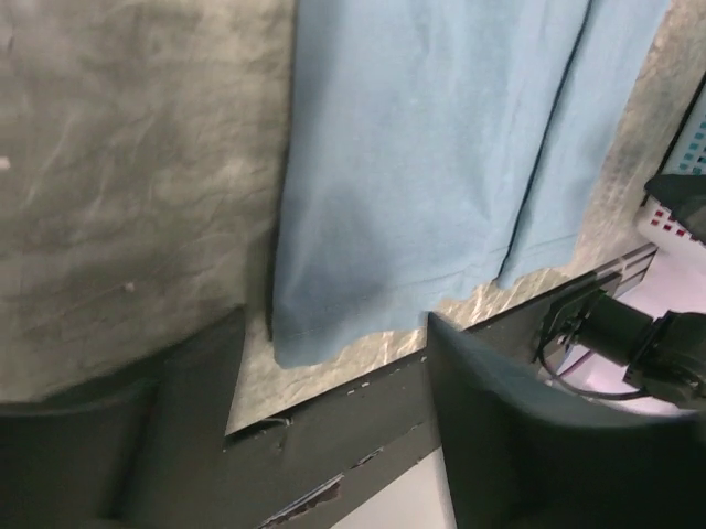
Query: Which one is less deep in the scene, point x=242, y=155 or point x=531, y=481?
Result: Checking point x=242, y=155 against point x=531, y=481, the one with less depth is point x=531, y=481.
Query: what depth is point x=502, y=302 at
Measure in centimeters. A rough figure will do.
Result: The estimated depth of point x=502, y=302 from the camera is 33 cm.
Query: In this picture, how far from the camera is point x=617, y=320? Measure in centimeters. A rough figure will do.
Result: Looking through the camera, point x=617, y=320 is about 44 cm away.
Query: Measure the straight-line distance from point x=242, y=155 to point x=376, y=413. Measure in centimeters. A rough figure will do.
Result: The direct distance between point x=242, y=155 and point x=376, y=413 works out to 18 cm.
